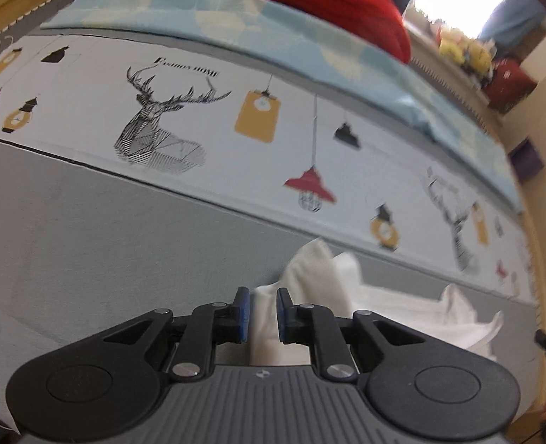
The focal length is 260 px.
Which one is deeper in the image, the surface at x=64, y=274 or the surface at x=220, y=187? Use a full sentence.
Between the surface at x=220, y=187 and the surface at x=64, y=274, the greater distance from the camera belongs to the surface at x=220, y=187.
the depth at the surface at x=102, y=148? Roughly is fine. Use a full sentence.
In camera coordinates, the surface at x=102, y=148 has a depth of 276 millimetres.
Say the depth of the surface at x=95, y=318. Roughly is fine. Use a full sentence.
The distance from the camera to the surface at x=95, y=318 is 200 millimetres.
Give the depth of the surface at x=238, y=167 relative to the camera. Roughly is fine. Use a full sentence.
The range from the camera to the surface at x=238, y=167 is 336 millimetres.
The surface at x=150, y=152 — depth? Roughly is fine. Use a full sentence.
The surface at x=150, y=152 sits 300 millimetres from the camera.
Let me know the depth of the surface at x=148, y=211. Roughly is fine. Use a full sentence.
In this image, the depth of the surface at x=148, y=211 is roughly 268 millimetres.
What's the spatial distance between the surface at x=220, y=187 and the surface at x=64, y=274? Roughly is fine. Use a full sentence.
The surface at x=220, y=187 and the surface at x=64, y=274 sit about 209 millimetres from each other.
